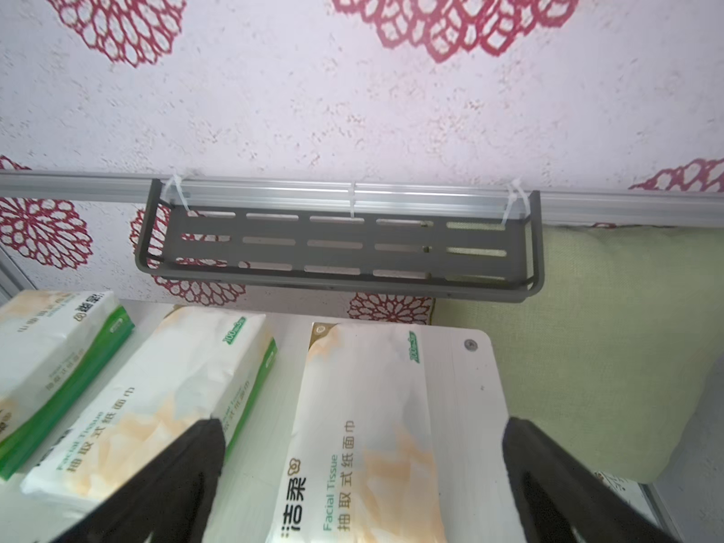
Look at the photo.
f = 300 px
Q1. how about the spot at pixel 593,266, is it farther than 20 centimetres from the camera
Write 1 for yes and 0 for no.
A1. 1

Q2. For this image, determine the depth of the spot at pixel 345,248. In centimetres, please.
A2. Its depth is about 39.7 centimetres.

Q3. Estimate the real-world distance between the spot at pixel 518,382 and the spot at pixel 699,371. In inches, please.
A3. Straight line: 8.9 inches.

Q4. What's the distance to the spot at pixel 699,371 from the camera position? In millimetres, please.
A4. Estimated at 396 millimetres.

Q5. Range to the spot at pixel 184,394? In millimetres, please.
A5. The depth is 200 millimetres.

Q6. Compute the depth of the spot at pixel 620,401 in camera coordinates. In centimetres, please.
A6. Roughly 40.6 centimetres.

